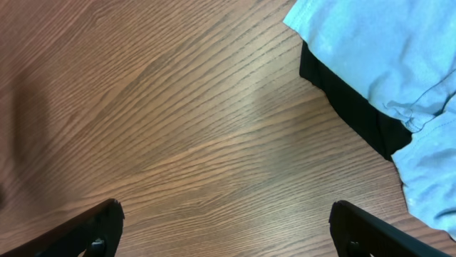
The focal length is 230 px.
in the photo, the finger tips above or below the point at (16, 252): Above.
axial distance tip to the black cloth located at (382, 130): 135 mm.
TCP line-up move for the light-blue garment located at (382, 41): 136 mm right, 56 mm up.
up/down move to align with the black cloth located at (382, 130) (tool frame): 26 mm down.
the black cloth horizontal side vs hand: Right.
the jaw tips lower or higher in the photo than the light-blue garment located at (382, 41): Lower.
